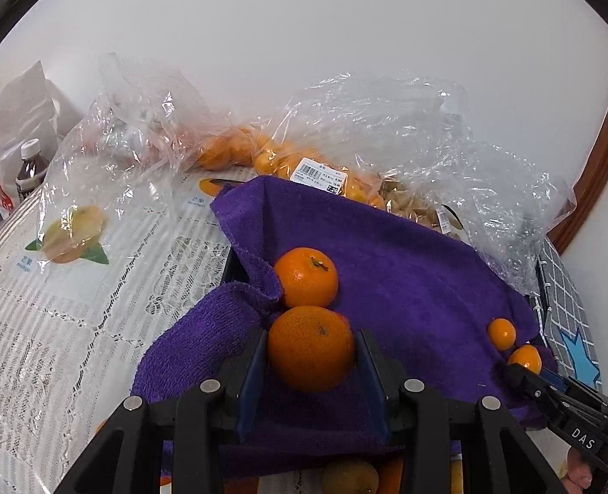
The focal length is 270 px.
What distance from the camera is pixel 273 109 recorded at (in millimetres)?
349

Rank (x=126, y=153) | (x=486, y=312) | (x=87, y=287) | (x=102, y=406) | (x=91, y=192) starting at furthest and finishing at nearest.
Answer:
(x=486, y=312) > (x=126, y=153) > (x=91, y=192) > (x=87, y=287) > (x=102, y=406)

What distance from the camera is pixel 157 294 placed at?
0.496ft

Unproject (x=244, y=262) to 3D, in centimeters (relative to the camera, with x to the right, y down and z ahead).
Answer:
(-3.5, 0.9, 15.2)

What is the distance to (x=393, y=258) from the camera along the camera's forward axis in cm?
26.1

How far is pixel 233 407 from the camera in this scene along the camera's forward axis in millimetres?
66

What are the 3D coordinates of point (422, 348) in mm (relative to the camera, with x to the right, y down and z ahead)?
(92, 77, 180)

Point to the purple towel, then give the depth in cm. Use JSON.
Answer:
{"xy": [402, 279], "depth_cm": 24.0}

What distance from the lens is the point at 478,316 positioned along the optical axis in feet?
0.755

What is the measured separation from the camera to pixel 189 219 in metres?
0.216

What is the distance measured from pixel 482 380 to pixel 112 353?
27.2 cm

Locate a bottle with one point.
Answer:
(30, 170)

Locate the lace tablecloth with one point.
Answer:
(56,313)

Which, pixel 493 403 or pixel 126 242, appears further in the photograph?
pixel 126 242

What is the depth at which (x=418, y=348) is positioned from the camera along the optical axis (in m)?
0.179

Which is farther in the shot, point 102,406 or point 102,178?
point 102,178

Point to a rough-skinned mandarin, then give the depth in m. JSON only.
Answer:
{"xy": [310, 346], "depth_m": 0.101}

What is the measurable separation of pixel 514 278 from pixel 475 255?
68 mm

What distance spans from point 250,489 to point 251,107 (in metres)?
0.417

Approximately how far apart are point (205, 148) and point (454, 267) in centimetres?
31.0

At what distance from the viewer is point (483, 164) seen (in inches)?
11.26
